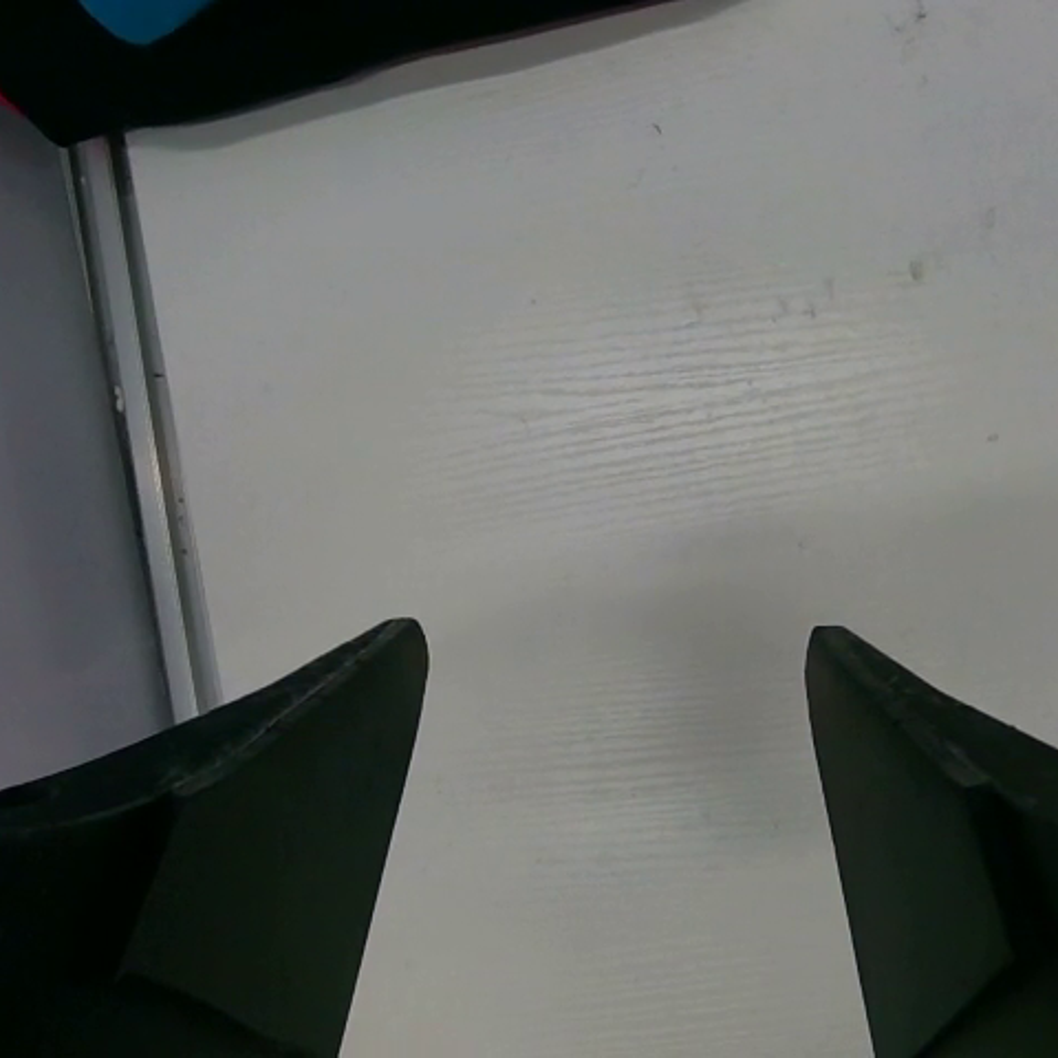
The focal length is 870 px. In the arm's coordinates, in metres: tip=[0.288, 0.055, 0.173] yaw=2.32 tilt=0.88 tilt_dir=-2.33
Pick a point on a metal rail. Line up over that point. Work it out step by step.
Metal rail: pixel (137, 444)
Spot straight below the gripper: (664, 586)
Gap right in the picture ≈ -0.213 m
Gap up in the picture ≈ 0.053 m
Picture right, in the arm's axes = (cos(yaw), sin(yaw)) = (cos(2.32), sin(2.32)) = (-0.681, 0.732)
Picture up, in the arm's axes = (-sin(yaw), cos(yaw)) = (-0.732, -0.681)
Move = gap right · picture right + gap up · picture up = -0.213 · (-0.681, 0.732) + 0.053 · (-0.732, -0.681) = (0.106, -0.192) m
Target = tip + move = (0.288, 0.055) + (0.106, -0.192) = (0.394, -0.137) m
Length of the move = √(0.106² + (-0.192)²) = 0.219 m
Already lined up (within 0.02 m)? 0.219 ≥ 0.02, so no
